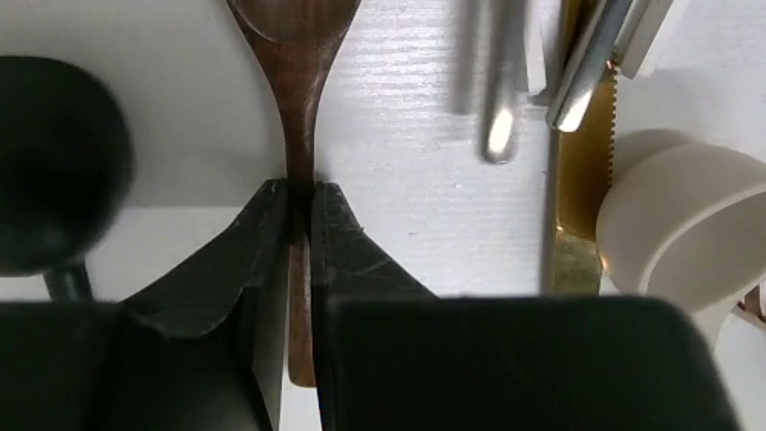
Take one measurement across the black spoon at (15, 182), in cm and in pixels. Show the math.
Actual size ≈ 4.7 cm
Edge pixels: (15, 57), (15, 275)
Size in pixels = 275 − 57 = 218 px
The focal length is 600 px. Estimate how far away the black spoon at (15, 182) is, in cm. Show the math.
Depth = focal length × actual size / size in pixels = 600 × 4.7 / 218 = 12.9 cm
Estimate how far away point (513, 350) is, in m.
0.032
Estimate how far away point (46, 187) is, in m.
0.121
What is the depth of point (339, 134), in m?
0.144
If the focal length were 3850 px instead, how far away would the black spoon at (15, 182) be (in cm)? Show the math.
Depth = focal length × actual size / size in pixels = 3850 × 4.7 / 218 = 83.0 cm
